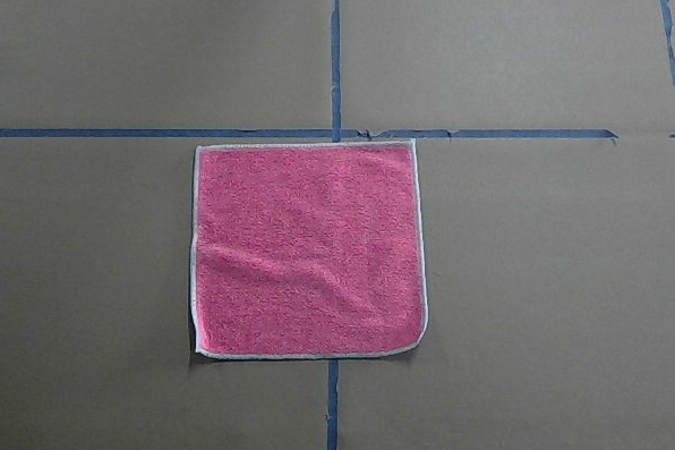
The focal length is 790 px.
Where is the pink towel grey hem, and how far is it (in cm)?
(300, 251), 84.6 cm
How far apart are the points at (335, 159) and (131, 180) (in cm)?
22.8
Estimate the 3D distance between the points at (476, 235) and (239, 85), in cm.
32.4
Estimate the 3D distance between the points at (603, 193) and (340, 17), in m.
0.370
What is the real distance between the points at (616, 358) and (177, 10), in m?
0.638
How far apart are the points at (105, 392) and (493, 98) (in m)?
0.530
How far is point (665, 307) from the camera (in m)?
0.829
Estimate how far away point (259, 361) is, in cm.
80.2
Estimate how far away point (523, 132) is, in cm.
90.0
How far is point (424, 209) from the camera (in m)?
0.867
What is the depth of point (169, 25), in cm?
94.5
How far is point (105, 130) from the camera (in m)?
0.898
